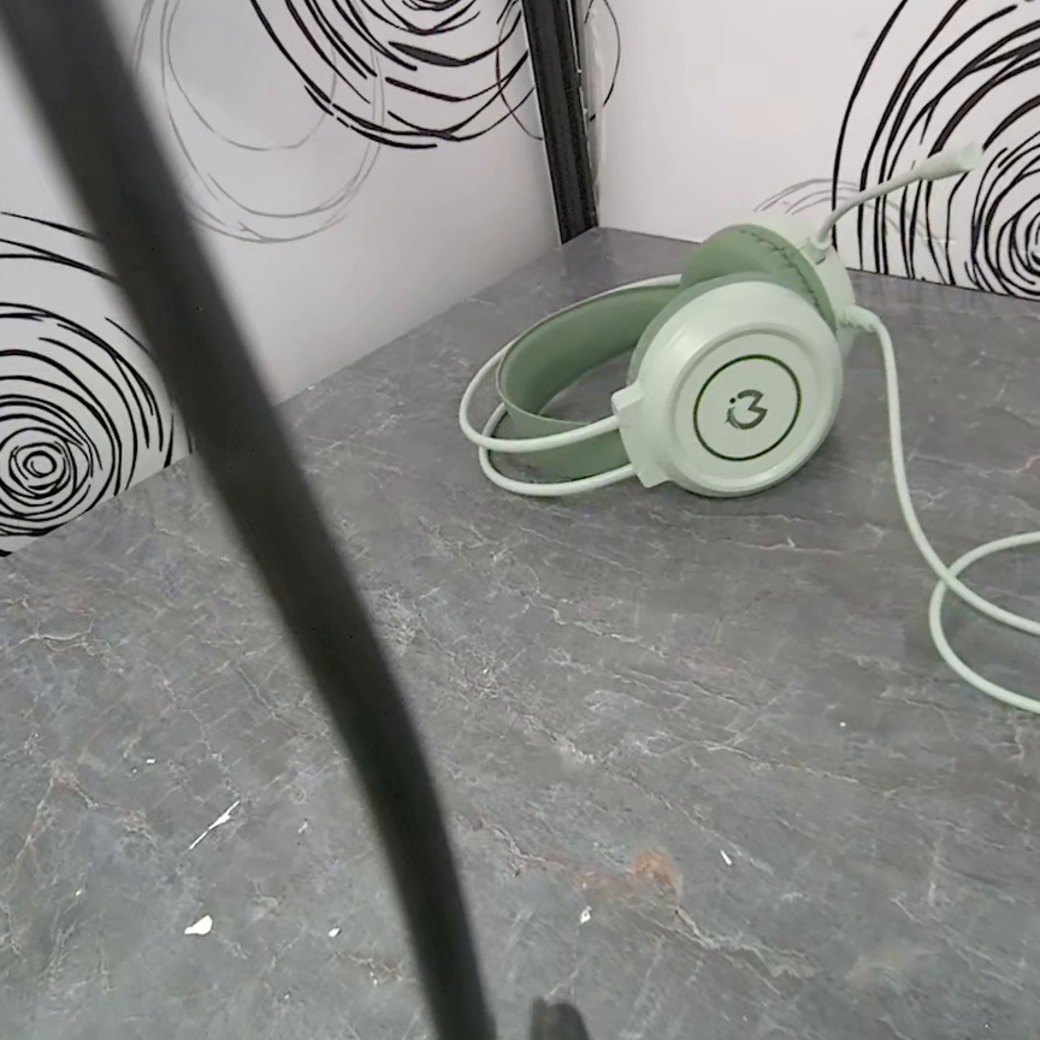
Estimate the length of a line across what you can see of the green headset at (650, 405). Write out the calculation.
Actual size ≈ 21.6 cm
Endpoints: (496, 484), (855, 302)
Apparent size = √((855 − 496)² + (484 − 302)²) = 402 px
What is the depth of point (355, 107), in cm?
66.3
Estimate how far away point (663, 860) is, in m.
0.29
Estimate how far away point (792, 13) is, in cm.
58.8
